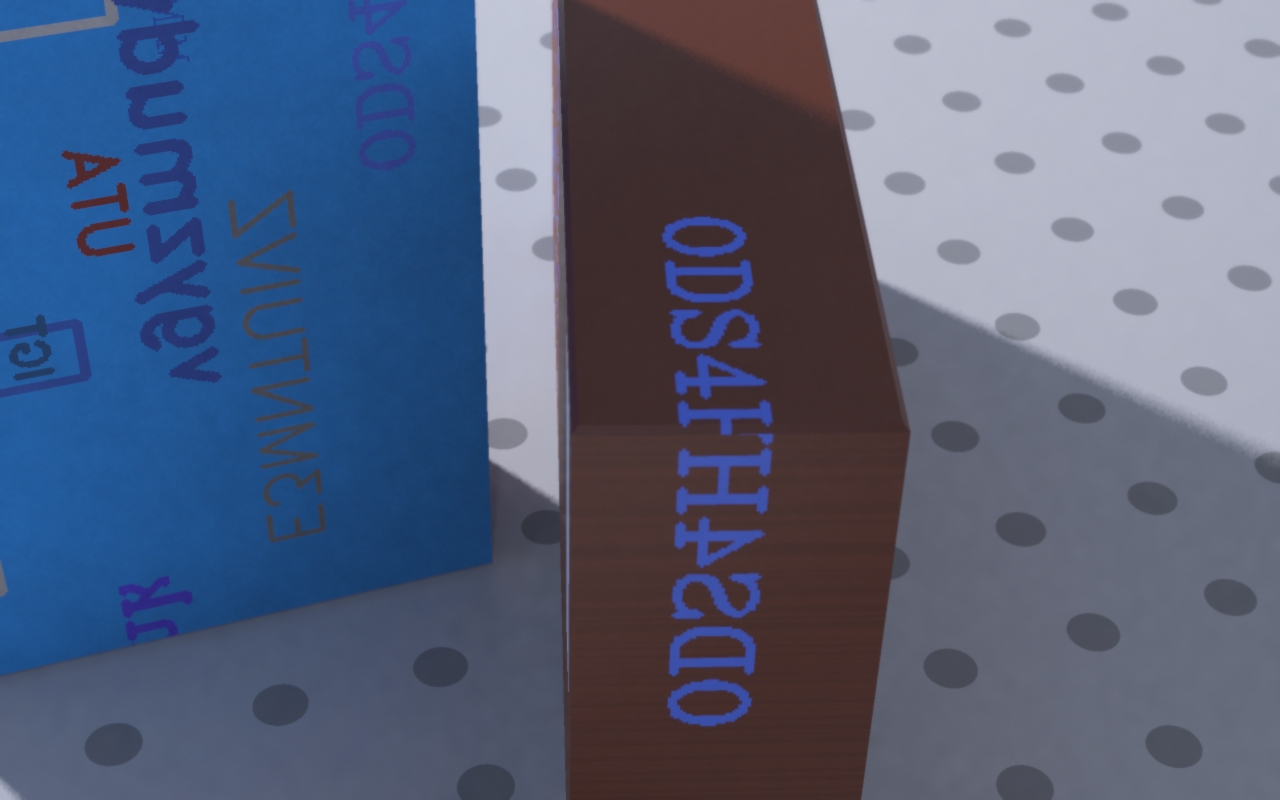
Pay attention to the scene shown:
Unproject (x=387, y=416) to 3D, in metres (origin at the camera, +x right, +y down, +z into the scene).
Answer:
(-0.038, 0.002, 0.320)

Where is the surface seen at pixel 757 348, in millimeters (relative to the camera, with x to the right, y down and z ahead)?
(13, -6, 237)

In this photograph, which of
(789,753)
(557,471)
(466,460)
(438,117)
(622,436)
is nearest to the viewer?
(622,436)

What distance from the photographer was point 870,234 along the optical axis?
0.421 m

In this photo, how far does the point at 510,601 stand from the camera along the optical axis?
0.341m

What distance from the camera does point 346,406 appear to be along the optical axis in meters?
0.316

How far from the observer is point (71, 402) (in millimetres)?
299

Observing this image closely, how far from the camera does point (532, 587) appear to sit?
34.4cm

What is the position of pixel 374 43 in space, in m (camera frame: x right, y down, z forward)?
(-0.035, -0.047, 0.280)

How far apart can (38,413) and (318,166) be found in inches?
2.09

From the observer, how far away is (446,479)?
33.2 centimetres

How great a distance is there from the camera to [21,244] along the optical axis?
280 mm

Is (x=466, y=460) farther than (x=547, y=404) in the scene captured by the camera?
No

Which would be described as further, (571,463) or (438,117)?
(438,117)

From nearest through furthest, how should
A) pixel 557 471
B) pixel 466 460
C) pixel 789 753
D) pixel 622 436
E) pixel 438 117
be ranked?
pixel 622 436
pixel 789 753
pixel 438 117
pixel 466 460
pixel 557 471

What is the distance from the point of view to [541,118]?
451 mm

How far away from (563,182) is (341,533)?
91mm

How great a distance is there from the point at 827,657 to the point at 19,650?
0.138m

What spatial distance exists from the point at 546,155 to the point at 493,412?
0.271ft

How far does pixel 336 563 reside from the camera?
33.5 centimetres

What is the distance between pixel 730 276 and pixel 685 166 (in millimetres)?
23

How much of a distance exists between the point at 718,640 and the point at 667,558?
0.015 metres
